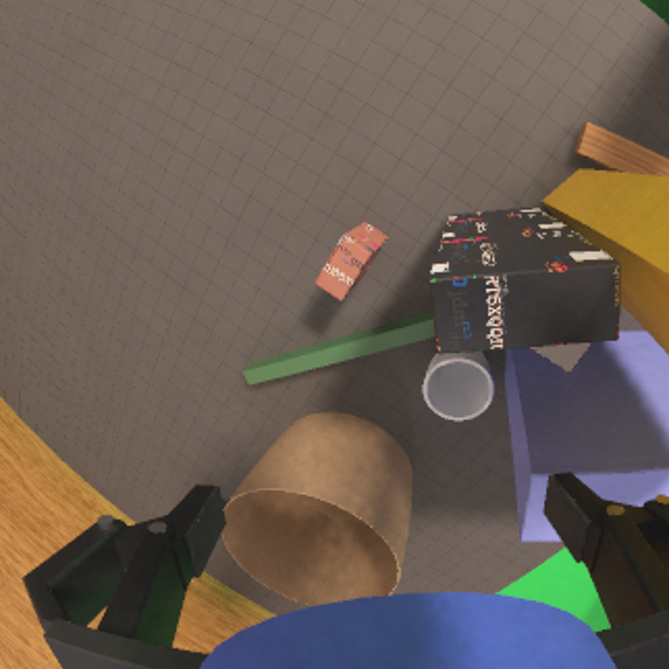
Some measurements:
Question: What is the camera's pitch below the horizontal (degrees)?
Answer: 62

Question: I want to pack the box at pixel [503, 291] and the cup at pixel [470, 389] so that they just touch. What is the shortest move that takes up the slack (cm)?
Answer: 6.2

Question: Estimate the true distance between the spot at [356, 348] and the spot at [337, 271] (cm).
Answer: 8.3

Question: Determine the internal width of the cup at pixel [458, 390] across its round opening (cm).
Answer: 4.4

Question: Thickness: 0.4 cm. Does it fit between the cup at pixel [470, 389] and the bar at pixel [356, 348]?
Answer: Yes

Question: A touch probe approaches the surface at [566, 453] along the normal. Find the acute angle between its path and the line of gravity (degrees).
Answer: 90

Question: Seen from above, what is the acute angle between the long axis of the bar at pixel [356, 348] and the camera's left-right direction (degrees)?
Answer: 23

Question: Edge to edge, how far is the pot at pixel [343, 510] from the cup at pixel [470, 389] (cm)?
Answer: 6.9

